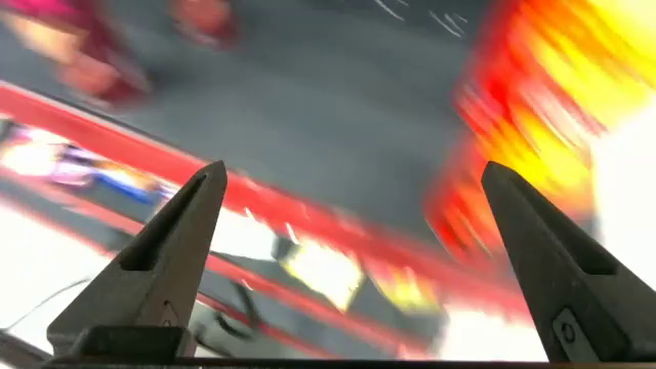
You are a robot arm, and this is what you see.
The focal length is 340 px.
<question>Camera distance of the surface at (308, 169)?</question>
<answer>roughly 0.310 meters</answer>
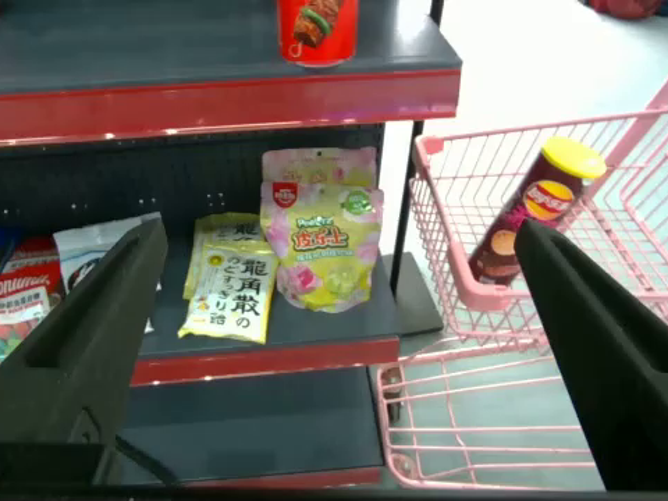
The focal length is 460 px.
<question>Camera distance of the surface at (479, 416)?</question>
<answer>roughly 1.153 meters</answer>
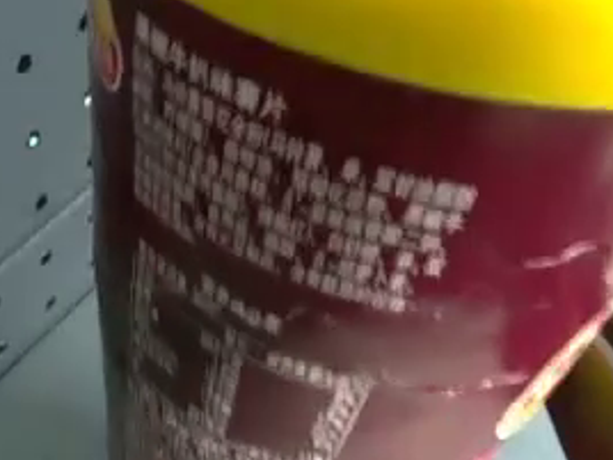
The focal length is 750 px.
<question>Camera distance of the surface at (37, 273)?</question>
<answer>roughly 0.243 meters</answer>
